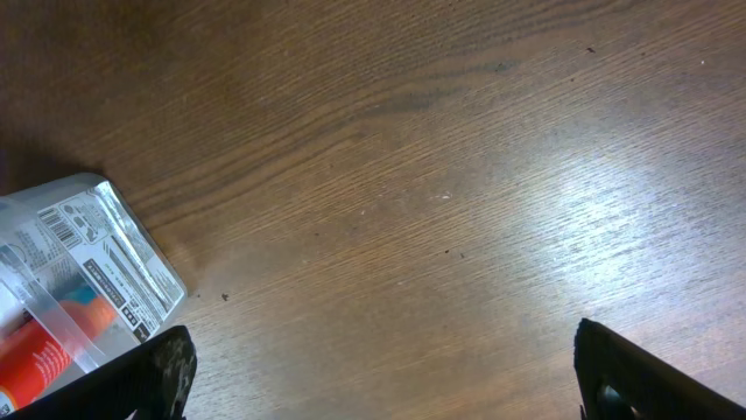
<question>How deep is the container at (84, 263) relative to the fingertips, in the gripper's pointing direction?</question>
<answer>about 9.5 cm</answer>
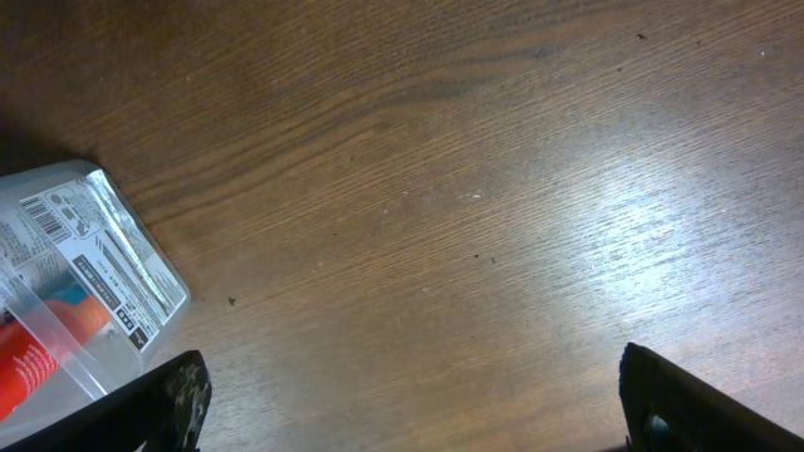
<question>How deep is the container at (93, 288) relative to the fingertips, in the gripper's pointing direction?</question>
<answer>about 9.1 cm</answer>
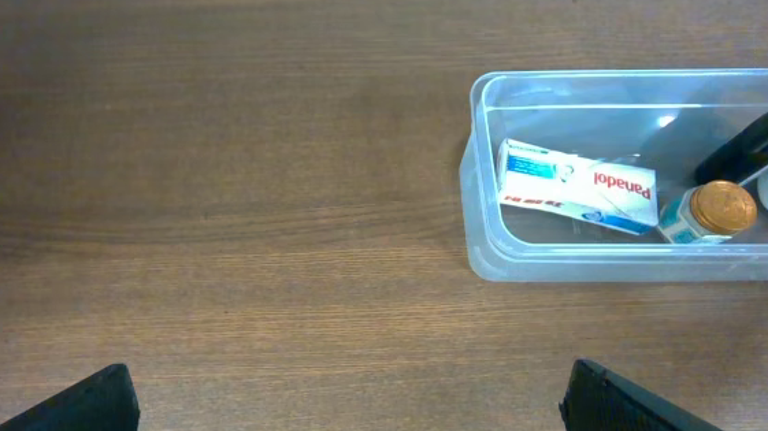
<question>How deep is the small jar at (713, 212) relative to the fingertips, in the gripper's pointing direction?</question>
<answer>about 21.7 cm</answer>
